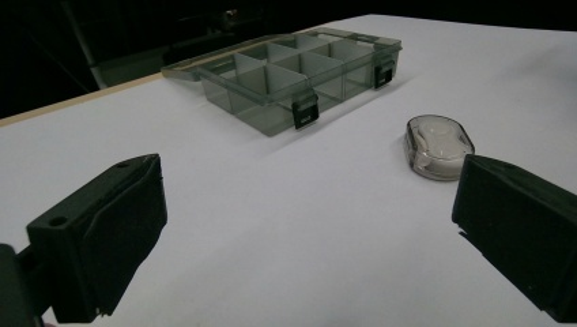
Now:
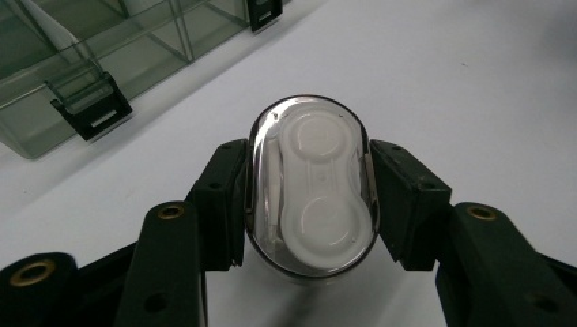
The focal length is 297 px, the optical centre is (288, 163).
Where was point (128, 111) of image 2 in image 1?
[316, 117]
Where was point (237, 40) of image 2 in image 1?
[365, 93]
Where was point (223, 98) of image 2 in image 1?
[365, 116]
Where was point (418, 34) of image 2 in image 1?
[482, 89]
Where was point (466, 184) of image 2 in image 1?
[530, 151]
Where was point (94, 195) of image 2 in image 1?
[306, 150]
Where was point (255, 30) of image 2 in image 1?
[376, 88]
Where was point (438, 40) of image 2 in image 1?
[497, 91]
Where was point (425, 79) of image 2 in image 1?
[492, 108]
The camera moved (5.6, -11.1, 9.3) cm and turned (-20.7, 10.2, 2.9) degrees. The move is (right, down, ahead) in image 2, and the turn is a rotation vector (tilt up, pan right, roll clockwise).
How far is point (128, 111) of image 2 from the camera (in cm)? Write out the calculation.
In image 1: (316, 117)
Lens distortion: small
With the camera's turn undone = (316, 117) rotated by (20.7, -10.2, -2.9) degrees = (257, -5)
Parallax in x = 257 - 128 = 129 px
Pixels from centre = 257 - 288 = -31 px
Depth = (focal length × move right - pixels from centre × move ahead) / parallax = (297 × 5.6 - (-31) × 9.3) / 129 = (1663.2 - (-288.3)) / 129 = 1951.5 / 129 = 15.1 cm
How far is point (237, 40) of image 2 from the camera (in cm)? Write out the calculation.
In image 1: (365, 93)
Lens distortion: small
With the camera's turn undone = (365, 93) rotated by (20.7, -10.2, -2.9) degrees = (311, -36)
Parallax in y = -36 - 40 = -76 px
Pixels from centre = -36 - 163 = -199 px
Depth = (focal length × move down - pixels from centre × move ahead) / parallax = (297 × (-11.1) - (-199) × 9.3) / (-76) = (-3296.7 - (-1850.7)) / (-76) = -1446 / (-76) = 19.0 cm
